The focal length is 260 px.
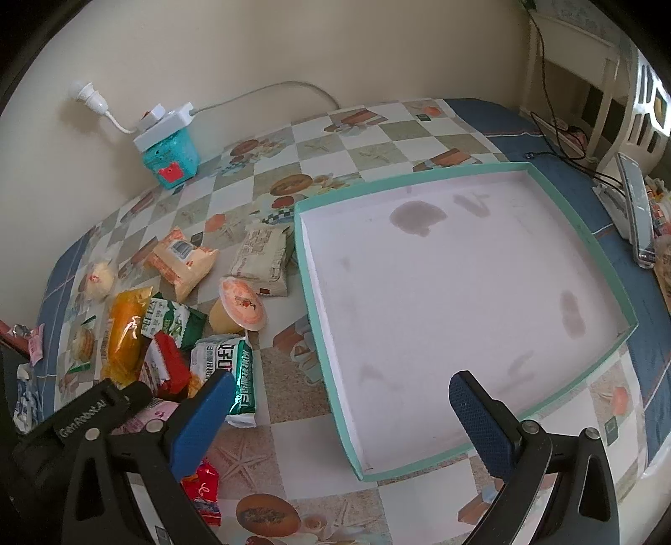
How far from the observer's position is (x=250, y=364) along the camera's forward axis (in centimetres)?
18.3

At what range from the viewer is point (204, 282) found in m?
0.244

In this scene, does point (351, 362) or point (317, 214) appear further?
point (317, 214)

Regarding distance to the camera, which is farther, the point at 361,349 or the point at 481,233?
the point at 481,233

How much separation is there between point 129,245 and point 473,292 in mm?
477

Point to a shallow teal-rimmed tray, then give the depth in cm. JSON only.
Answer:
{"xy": [495, 170], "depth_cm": 23.5}

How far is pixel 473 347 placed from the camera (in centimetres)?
17.4

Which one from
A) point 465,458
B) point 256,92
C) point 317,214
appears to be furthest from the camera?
point 256,92

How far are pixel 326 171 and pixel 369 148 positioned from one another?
0.075 meters

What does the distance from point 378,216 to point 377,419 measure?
0.183 meters

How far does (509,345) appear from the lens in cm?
16.9

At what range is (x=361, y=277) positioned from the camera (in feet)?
0.707

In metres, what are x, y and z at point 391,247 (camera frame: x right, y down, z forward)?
(0.046, -0.043, 0.226)

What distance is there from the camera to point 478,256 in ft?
0.684

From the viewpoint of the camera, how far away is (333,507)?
0.136 metres

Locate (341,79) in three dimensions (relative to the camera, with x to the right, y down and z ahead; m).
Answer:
(0.003, -0.385, 0.341)

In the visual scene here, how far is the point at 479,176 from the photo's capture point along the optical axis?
0.240 meters

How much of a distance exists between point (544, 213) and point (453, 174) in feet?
0.406
